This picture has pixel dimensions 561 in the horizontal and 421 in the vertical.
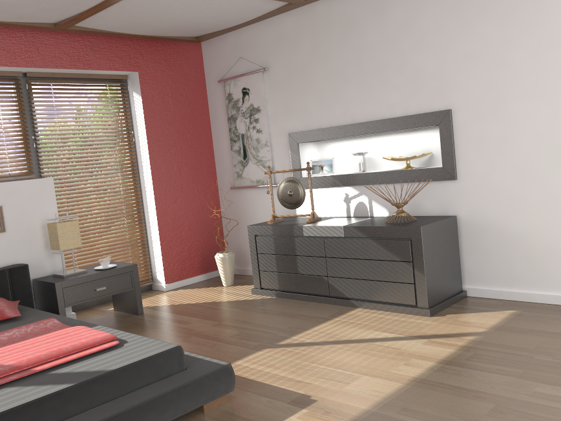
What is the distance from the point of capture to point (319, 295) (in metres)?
4.53

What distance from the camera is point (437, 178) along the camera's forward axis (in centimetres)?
425

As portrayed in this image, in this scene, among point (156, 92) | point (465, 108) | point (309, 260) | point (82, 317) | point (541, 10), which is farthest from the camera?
point (156, 92)

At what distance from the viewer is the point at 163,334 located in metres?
4.10

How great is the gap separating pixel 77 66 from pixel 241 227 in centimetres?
217

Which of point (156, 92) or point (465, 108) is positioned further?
point (156, 92)

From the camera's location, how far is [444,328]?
140 inches

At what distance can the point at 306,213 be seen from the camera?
17.2ft

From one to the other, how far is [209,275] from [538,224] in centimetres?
328

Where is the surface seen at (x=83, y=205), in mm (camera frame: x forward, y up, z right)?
(5216, 47, -1793)

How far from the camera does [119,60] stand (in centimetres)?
523

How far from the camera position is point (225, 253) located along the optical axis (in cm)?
540

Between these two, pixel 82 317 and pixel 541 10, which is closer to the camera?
pixel 541 10

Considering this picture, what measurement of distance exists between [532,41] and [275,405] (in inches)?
109

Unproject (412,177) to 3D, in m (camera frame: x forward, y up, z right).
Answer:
(4.40, 0.25, 1.01)

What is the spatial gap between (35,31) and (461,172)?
3.57 metres

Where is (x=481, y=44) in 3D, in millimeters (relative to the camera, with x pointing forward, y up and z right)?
(3904, 1131, 1371)

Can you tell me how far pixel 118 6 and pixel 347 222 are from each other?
2.32 m

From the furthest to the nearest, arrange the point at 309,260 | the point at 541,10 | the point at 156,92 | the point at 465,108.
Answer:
1. the point at 156,92
2. the point at 309,260
3. the point at 465,108
4. the point at 541,10

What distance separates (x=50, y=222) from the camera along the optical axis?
4650mm

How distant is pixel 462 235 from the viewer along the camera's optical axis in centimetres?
420

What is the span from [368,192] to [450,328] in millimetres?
1510

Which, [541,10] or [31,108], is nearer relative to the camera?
[541,10]
